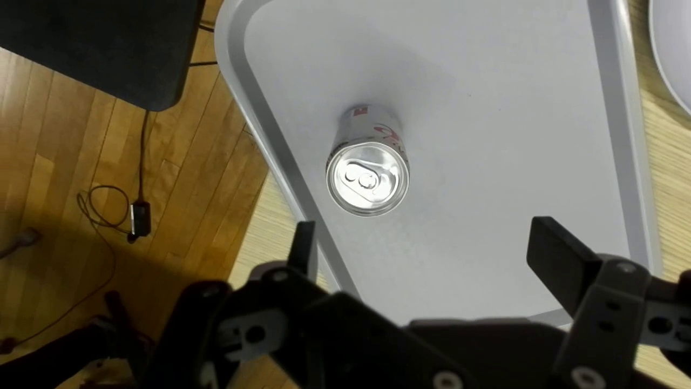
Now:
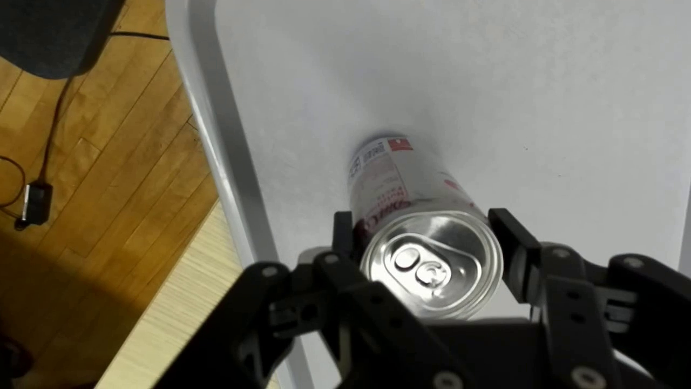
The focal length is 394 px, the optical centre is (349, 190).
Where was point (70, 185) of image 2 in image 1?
[162, 199]
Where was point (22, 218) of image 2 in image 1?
[132, 232]
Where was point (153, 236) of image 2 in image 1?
[233, 232]
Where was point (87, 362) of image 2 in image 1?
hidden
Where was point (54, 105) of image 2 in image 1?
[139, 136]
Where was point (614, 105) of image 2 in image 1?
[525, 52]
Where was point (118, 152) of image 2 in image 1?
[193, 165]
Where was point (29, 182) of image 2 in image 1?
[132, 203]
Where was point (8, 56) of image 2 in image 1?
[136, 103]
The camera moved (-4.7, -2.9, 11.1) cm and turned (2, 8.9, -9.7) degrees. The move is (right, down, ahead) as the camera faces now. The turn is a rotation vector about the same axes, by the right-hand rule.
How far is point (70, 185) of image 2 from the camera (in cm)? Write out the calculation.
Match in image 1: (162, 199)
Lens distortion: small
With the camera's turn undone = (162, 199) rotated by (-2, -8.9, 9.7) degrees = (81, 174)
Disparity in x = 81 − 70 = 11 px
Pixels from centre = 81 − 349 = -268 px
Depth = (focal length × move right − pixels from centre × move ahead) ÷ disparity = (394 × (-4.7) − (-268) × 11.1) ÷ 11 = (-1851.8 − (-2974.8)) ÷ 11 = 1123 ÷ 11 = 102.1 cm
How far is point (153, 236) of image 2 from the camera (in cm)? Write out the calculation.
Match in image 1: (233, 232)
Lens distortion: small
With the camera's turn undone = (233, 232) rotated by (-2, -8.9, 9.7) degrees = (155, 222)
Disparity in y = 222 − 236 = -14 px
Pixels from centre = 222 − 190 = 32 px
Depth = (focal length × move down − pixels from centre × move ahead) ÷ disparity = (394 × (-2.9) − 32 × 11.1) ÷ (-14) = (-1142.6 − 355.2) ÷ (-14) = -1497.8 ÷ (-14) = 107.0 cm
